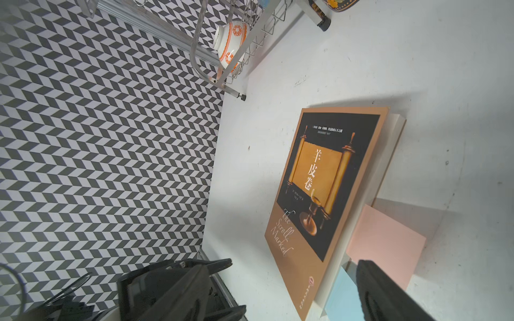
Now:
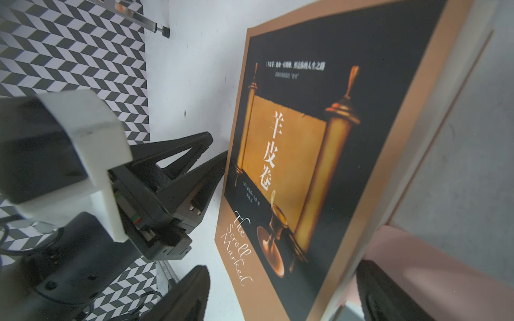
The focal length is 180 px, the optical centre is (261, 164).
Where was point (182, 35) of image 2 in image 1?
[255, 101]
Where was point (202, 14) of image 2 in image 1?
[271, 92]
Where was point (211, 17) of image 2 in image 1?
[276, 94]
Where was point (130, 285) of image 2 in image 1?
hidden
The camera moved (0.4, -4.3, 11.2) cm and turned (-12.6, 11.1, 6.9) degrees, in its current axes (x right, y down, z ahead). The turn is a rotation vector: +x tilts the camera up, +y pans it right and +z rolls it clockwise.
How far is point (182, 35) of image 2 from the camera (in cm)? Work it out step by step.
Match in image 1: (255, 101)
Lens distortion: small, but non-square pixels can throw off triangulation
Depth ≈ 28.7 cm
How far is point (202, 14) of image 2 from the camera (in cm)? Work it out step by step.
Match in image 1: (271, 92)
Lens distortion: small, but non-square pixels can throw off triangulation
Depth ≈ 23.2 cm
